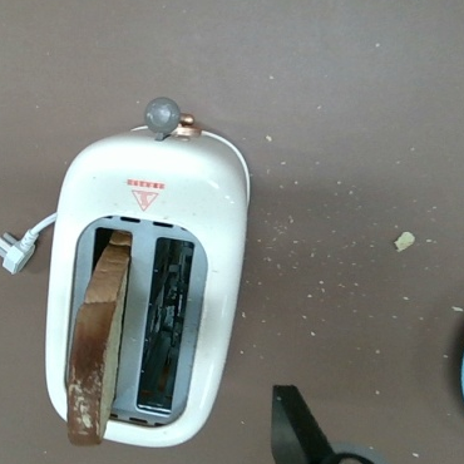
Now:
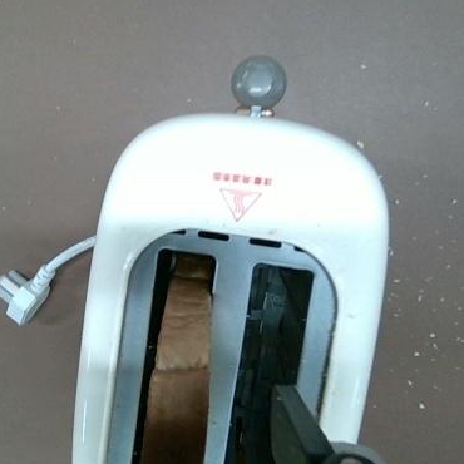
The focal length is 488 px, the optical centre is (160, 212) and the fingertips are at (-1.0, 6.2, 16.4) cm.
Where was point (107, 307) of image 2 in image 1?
[63, 265]
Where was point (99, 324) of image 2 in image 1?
[59, 275]
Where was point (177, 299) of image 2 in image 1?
[105, 260]
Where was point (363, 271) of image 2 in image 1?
[223, 243]
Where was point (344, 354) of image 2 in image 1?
[212, 295]
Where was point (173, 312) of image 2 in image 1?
[100, 269]
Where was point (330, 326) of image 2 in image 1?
[204, 277]
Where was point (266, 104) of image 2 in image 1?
[166, 131]
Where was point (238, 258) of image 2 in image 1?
[146, 234]
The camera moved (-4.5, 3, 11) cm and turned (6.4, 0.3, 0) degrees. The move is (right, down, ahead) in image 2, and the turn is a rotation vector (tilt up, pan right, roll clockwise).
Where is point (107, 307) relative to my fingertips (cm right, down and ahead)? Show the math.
Match in image 1: (63, 265)
Lens distortion: small
With the camera's turn undone = (63, 265) rotated by (-6.4, -0.3, 0) degrees = (58, 321)
Disparity in x = 58 − 107 = -49 px
Pixels from centre = 58 − 160 = -102 px
Depth = (focal length × move right − pixels from centre × move ahead) ÷ disparity = (488 × (-4.5) − (-102) × 11) ÷ (-49) = (-2196 − (-1122)) ÷ (-49) = -1074 ÷ (-49) = 21.9 cm
Right of the camera = (x − centre x) × depth ÷ focal length = (107 − 160) × 21.9 ÷ 488 = -2.4 cm
Down from the camera = (y − centre y) × depth ÷ focal length = (307 − 212) × 21.9 ÷ 488 = 4.3 cm
Offset = (right, down, depth) − fingertips = (-2.4, 4.3, 21.9) − (-1.0, 6.2, 16.4) = (-1.4, -1.9, 5.5) cm
Between the fingers? no
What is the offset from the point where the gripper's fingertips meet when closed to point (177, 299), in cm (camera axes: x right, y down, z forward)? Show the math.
Match in image 1: (105, 260)
Lens distortion: small
With the camera's turn undone = (105, 260) rotated by (-6.4, -0.3, 0) degrees = (101, 316)
Disparity in x = 101 − 177 = -76 px
Pixels from centre = 101 − 160 = -59 px
Depth = (focal length × move right − pixels from centre × move ahead) ÷ disparity = (488 × (-4.5) − (-59) × 11) ÷ (-76) = (-2196 − (-649)) ÷ (-76) = -1547 ÷ (-76) = 20.4 cm
Right of the camera = (x − centre x) × depth ÷ focal length = (177 − 160) × 20.4 ÷ 488 = 0.7 cm
Down from the camera = (y − centre y) × depth ÷ focal length = (299 − 212) × 20.4 ÷ 488 = 3.6 cm
Offset = (right, down, depth) − fingertips = (0.7, 3.6, 20.4) − (-1.0, 6.2, 16.4) = (1.7, -2.6, 4.0) cm
Between the fingers? no
